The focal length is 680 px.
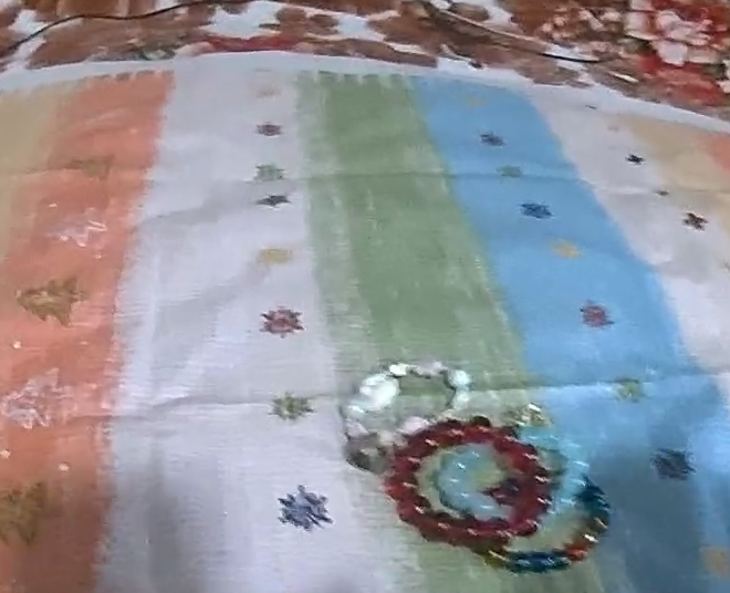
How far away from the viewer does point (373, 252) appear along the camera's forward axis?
42.7 cm

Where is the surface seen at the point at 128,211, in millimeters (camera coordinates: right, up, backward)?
(-157, 61, -435)

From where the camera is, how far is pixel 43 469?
0.280m

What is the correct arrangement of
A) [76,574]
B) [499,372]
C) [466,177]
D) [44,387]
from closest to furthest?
[76,574], [44,387], [499,372], [466,177]

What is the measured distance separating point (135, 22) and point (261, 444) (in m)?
0.591

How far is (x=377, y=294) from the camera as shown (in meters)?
0.396

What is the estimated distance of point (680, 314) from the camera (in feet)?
1.374

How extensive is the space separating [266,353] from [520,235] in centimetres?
20.5

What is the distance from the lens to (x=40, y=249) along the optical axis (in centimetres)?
39.7

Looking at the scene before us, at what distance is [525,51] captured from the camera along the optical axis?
777 mm

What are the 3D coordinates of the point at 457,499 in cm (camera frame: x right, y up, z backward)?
(4.1, -9.1, -29.4)

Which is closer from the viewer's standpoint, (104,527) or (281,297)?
(104,527)

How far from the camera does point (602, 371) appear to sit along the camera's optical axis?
1.215ft

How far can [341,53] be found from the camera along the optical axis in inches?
26.50

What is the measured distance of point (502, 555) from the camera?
0.275 metres

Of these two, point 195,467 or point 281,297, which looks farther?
point 281,297

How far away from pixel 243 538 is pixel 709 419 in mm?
264

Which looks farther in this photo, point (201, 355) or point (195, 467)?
point (201, 355)

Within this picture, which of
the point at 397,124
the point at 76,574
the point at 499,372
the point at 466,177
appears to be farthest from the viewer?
the point at 397,124

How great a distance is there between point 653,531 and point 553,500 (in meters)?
0.053

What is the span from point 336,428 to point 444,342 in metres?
0.087

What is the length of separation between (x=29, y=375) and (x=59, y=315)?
1.74 inches

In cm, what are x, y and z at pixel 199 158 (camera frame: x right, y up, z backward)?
(-12.4, 10.6, -49.4)
